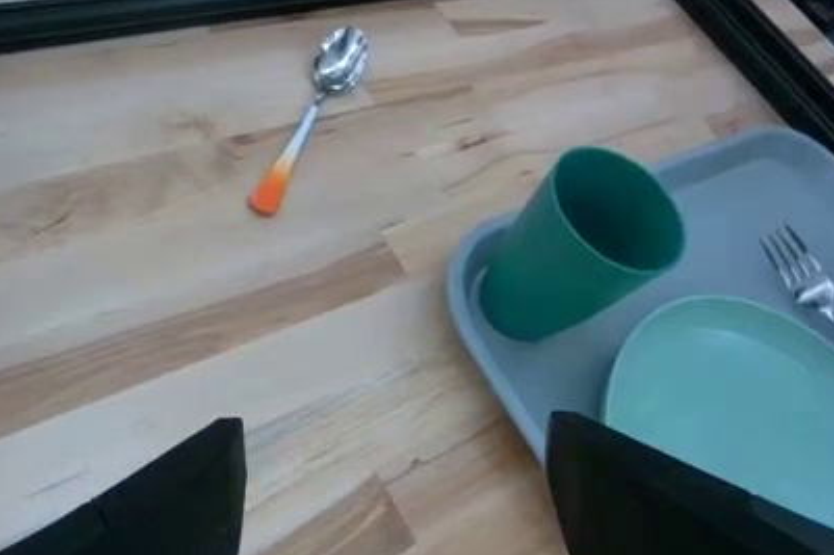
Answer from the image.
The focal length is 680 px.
<question>Sorting the image centre and the cup by x ascending, which comes first, the centre or the object?</question>
<answer>The centre</answer>
<question>Tapping the plate near (735,393) on its left edge sends it which way, toward the centre or away from the centre of the image?</question>
<answer>Away from the centre</answer>
<question>A puck slides from the cup horizontally toward the left border of the image. Will it go over the image's central vertical line?</question>
<answer>Yes</answer>
